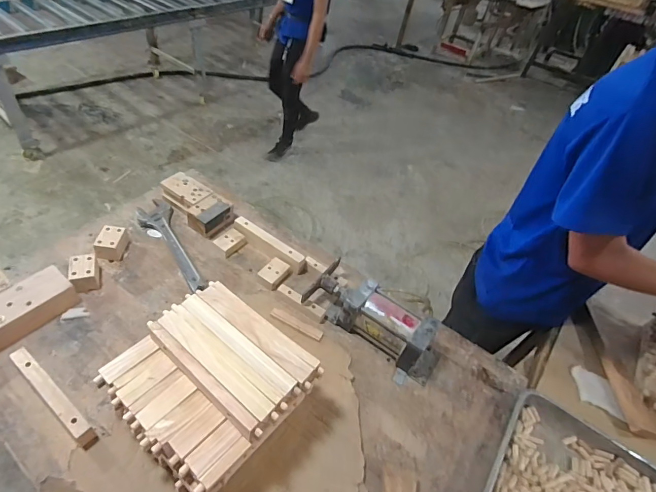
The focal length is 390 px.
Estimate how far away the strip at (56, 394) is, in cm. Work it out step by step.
Edges: (14, 351), (91, 443)
Real size ≈ 21.8 cm
Size in the image = √((91 − 14)² + (443 − 351)²) = 120 px
Distance from the camera = focal length × real size ÷ size in the image = 390 × 21.8 ÷ 120 = 70.8 cm
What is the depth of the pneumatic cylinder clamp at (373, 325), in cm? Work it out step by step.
Edges: (319, 275), (437, 361)
Real size ≈ 32.8 cm
Size in the image = √((437 − 319)² + (361 − 275)²) = 146 px
Distance from the camera = focal length × real size ÷ size in the image = 390 × 32.8 ÷ 146 = 87.6 cm
